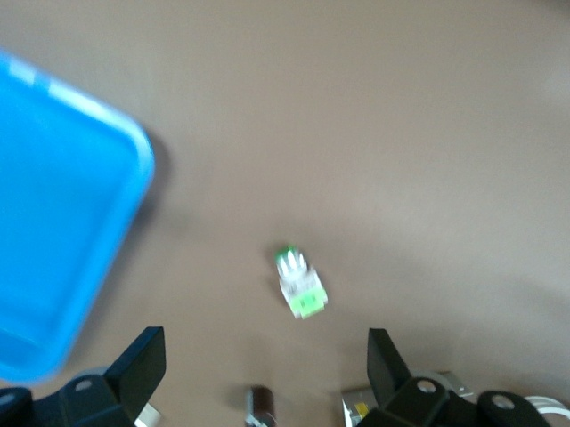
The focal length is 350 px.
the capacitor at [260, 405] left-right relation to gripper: Left.
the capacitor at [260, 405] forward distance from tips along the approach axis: 6in.
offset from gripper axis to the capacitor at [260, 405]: 1in left and 5in down.
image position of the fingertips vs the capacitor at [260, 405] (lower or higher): Higher.
